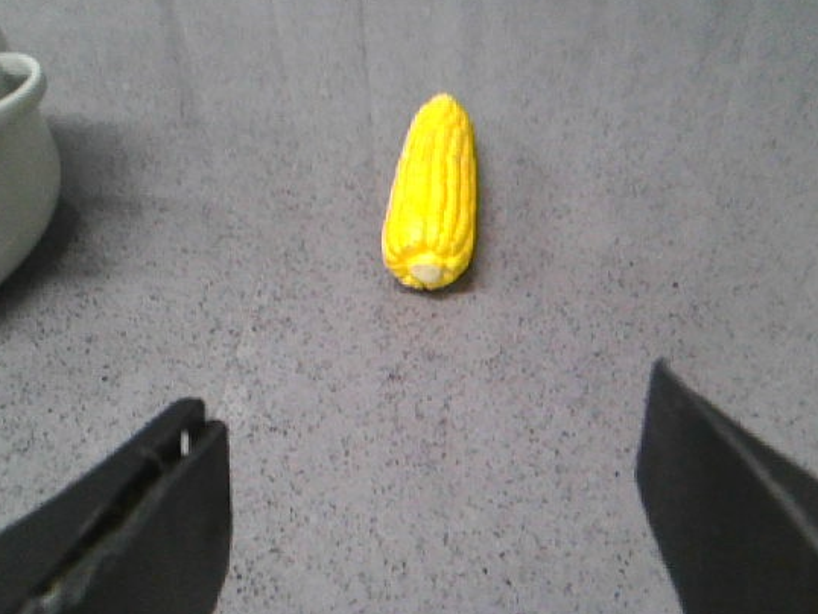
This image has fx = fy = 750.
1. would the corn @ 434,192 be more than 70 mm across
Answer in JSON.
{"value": false}
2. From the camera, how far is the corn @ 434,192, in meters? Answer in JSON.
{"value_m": 0.419}
